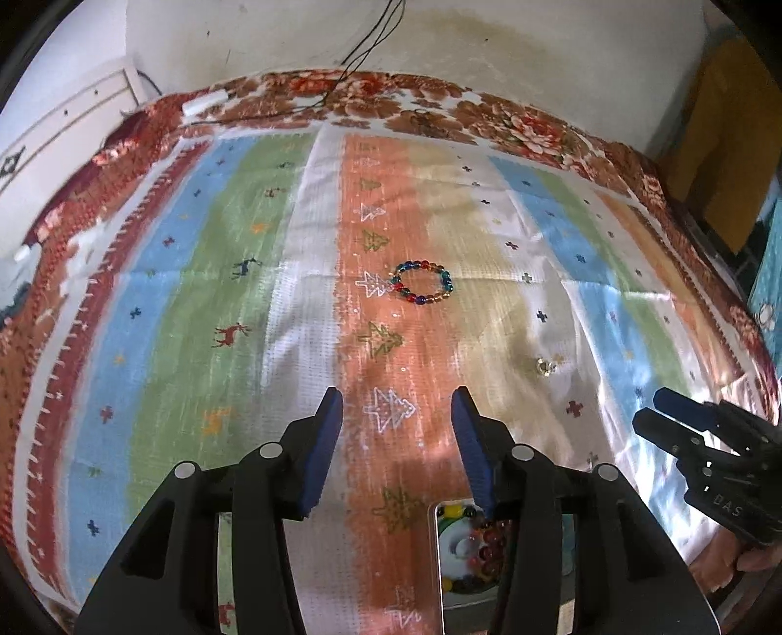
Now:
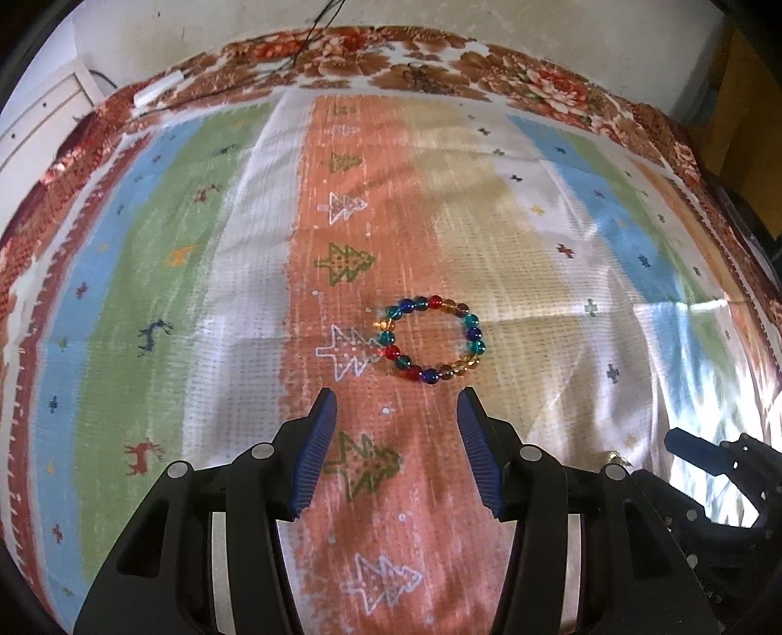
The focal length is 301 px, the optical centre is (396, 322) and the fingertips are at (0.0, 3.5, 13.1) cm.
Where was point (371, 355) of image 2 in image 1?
[387, 288]
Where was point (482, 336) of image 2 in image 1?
[451, 283]
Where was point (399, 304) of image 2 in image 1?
[403, 263]
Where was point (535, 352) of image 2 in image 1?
[485, 295]
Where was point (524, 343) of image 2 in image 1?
[478, 290]
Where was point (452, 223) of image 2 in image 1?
[437, 226]
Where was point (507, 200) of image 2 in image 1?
[475, 214]
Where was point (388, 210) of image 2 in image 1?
[398, 216]
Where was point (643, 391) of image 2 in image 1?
[566, 330]
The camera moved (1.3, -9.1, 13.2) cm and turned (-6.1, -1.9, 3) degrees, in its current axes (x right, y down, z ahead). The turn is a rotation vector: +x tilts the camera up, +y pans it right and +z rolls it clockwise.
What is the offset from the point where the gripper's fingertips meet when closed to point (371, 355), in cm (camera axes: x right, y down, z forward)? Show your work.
Same point in image 1: (387, 288)
Lens distortion: small
Corrected for the turn = (387, 288) rotated by (6.1, 1.9, -3) degrees = (394, 255)
Shift in y = 255 - 355 = -100 px
Pixels from centre = 255 - 322 = -67 px
Depth = (focal length × move down - pixels from centre × move ahead) / shift = (301 × (-9.1) - (-67) × 13.2) / (-100) = (-2739.1 - (-884.4)) / (-100) = -1854.7 / (-100) = 18.5 cm
Right of the camera = (x - centre x) × depth / focal length = (371 - 396) × 18.5 / 301 = -1.5 cm
Down from the camera = (y - centre y) × depth / focal length = (355 - 322) × 18.5 / 301 = 2.0 cm
Offset = (right, down, depth) - fingertips = (-1.5, 2.0, 18.5) - (0.0, 3.5, 13.1) = (-1.5, -1.5, 5.4) cm
Between the fingers? no
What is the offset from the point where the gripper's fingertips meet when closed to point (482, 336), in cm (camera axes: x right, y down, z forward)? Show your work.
Same point in image 1: (451, 283)
Lens distortion: small
Corrected for the turn = (451, 283) rotated by (6.1, 1.9, -3) degrees = (460, 246)
Shift in y = 246 - 336 = -90 px
Pixels from centre = 246 - 322 = -76 px
Depth = (focal length × move down - pixels from centre × move ahead) / shift = (301 × (-9.1) - (-76) × 13.2) / (-90) = (-2739.1 - (-1003.2)) / (-90) = -1735.9 / (-90) = 19.3 cm
Right of the camera ≈ 5.7 cm
Down from the camera ≈ 0.9 cm
Offset = (right, down, depth) - fingertips = (5.7, 0.9, 19.3) - (0.0, 3.5, 13.1) = (5.7, -2.6, 6.2) cm
Between the fingers? no
